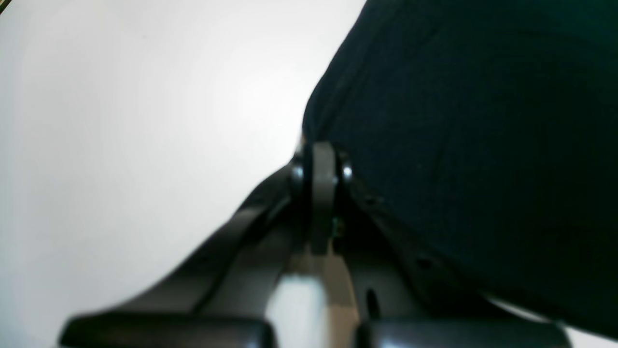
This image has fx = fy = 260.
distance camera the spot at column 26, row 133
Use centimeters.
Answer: Looks like 14.4 centimeters.
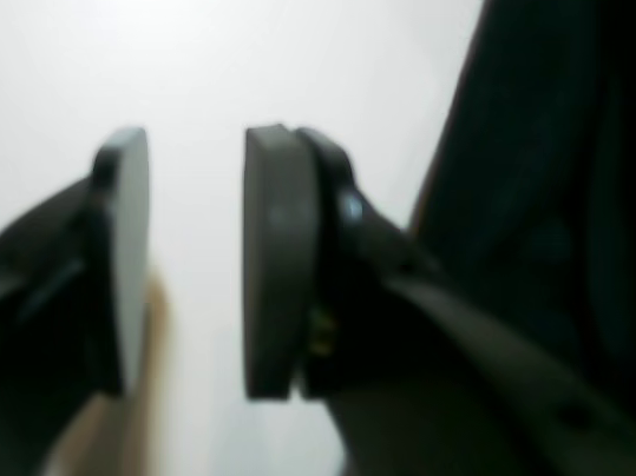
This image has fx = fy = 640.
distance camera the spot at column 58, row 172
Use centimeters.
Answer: Looks like 14.2 centimeters.
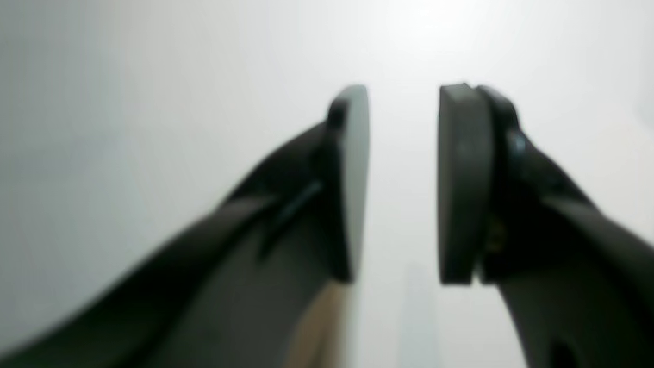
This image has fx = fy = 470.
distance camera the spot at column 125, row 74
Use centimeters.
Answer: Looks like 17.3 centimeters.
